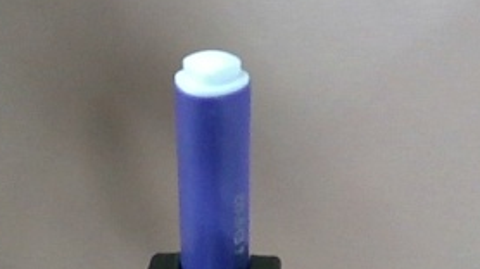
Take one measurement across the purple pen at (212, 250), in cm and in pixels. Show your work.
Real size ≈ 1.5 cm
Endpoints: (180, 250), (249, 250)
Size in pixels = 249 - 180 = 69 px
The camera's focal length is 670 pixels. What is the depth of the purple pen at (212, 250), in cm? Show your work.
Depth = focal length * real size / size in pixels = 670 * 1.5 / 69 = 14.6 cm
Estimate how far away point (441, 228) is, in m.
0.348
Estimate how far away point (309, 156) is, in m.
0.336
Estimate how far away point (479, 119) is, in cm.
33.7
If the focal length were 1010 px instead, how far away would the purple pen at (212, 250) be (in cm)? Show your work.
Depth = focal length * real size / size in pixels = 1010 * 1.5 / 69 = 22.0 cm
